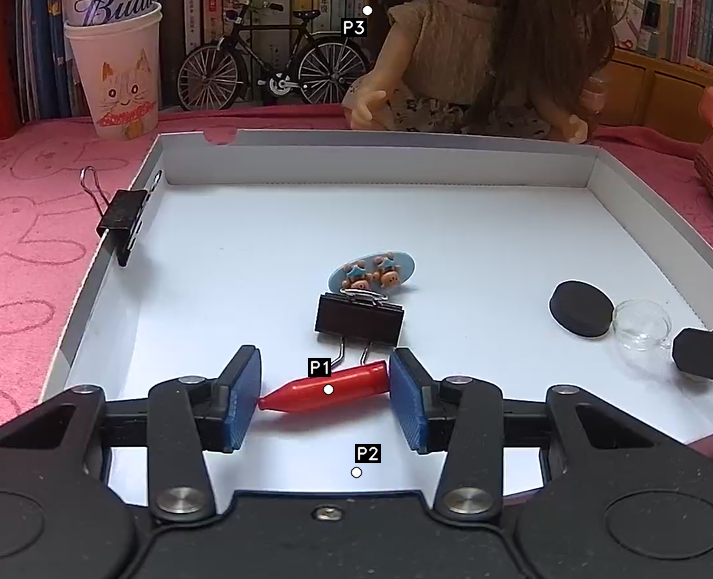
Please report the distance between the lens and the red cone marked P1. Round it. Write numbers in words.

six inches

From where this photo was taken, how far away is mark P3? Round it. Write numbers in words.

fifteen inches

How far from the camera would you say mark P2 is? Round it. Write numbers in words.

six inches

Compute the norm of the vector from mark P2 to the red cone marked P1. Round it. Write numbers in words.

one inch

